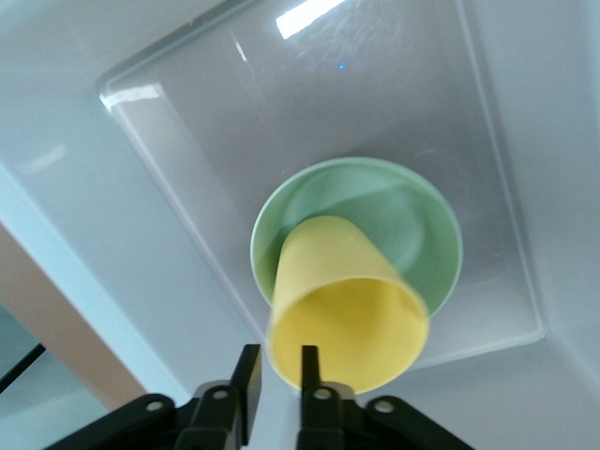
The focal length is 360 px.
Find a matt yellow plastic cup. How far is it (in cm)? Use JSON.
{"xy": [323, 300], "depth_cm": 24.6}
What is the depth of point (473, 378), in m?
0.285
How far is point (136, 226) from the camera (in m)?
0.233
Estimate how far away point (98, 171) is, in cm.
21.8
